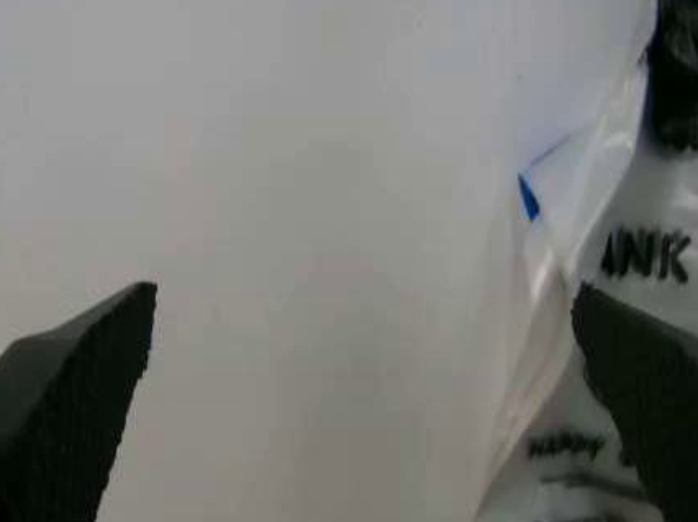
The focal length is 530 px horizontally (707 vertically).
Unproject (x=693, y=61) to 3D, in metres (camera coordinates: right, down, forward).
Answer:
(0.260, -0.112, 0.421)

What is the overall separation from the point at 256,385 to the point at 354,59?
9.43 inches

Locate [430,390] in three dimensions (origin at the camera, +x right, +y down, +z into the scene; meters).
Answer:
(0.076, 0.091, 0.499)

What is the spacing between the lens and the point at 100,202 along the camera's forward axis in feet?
1.565

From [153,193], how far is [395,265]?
225 millimetres

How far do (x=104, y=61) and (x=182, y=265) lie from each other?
150mm

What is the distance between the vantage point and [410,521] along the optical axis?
1.699 feet

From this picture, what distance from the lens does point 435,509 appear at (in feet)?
1.692

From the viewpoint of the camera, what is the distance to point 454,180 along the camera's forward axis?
472 millimetres

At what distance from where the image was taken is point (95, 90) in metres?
0.463

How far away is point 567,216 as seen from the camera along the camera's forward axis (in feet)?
1.338

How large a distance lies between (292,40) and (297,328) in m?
0.190

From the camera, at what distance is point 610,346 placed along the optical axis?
0.113 metres

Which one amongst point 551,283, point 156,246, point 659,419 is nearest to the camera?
point 659,419

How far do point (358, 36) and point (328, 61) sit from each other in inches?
1.13

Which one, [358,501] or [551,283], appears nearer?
[551,283]

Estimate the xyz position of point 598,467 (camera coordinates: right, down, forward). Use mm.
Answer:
(228, 142, 490)

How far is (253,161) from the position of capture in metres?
0.471

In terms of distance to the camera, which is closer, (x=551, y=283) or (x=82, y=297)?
(x=551, y=283)

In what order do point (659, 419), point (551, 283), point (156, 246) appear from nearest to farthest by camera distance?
point (659, 419) < point (551, 283) < point (156, 246)

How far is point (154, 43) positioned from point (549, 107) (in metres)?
0.339

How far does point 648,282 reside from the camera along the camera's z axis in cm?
47.0

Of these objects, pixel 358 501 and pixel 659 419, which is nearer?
pixel 659 419
